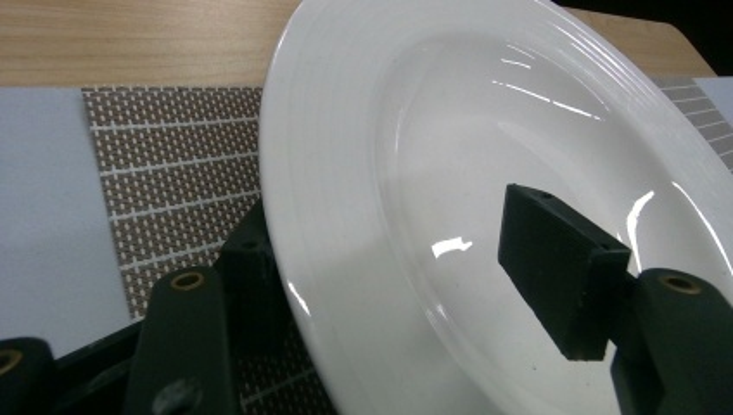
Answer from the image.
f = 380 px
The white deep plate at x=448, y=173 — depth, in mm? Just the number.
=> 137
